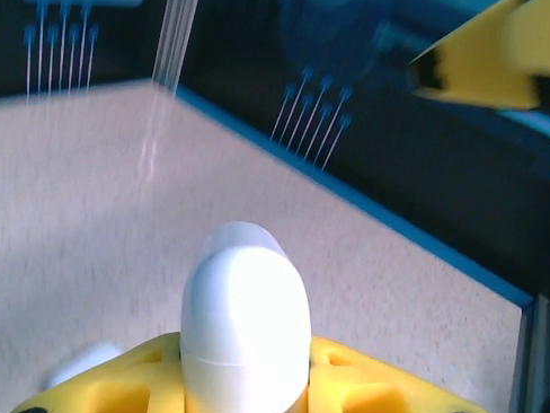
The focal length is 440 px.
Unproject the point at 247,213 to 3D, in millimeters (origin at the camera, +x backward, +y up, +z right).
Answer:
(-564, -9, -36)

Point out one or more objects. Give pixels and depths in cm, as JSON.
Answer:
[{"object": "white case", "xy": [244, 350], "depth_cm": 6.2}]

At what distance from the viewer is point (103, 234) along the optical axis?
1.454 feet

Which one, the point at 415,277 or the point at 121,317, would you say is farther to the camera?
the point at 415,277

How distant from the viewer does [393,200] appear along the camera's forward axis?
0.714 m

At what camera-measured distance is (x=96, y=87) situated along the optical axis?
2.417 feet

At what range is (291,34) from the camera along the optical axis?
2.331ft

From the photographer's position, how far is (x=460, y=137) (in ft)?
2.084

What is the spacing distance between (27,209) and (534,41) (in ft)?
1.487

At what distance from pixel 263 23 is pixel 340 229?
37.4 centimetres

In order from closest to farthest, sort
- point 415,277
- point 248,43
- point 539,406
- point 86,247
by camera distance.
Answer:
point 86,247 → point 539,406 → point 415,277 → point 248,43

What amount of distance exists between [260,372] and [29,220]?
436 millimetres

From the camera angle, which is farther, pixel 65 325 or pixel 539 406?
pixel 539 406

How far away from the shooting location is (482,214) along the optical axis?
2.142 ft

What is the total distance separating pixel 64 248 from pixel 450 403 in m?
0.414

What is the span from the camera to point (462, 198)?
660 mm

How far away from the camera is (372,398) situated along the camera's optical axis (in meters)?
0.069

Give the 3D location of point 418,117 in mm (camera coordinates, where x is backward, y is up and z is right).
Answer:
(-655, 129, 208)
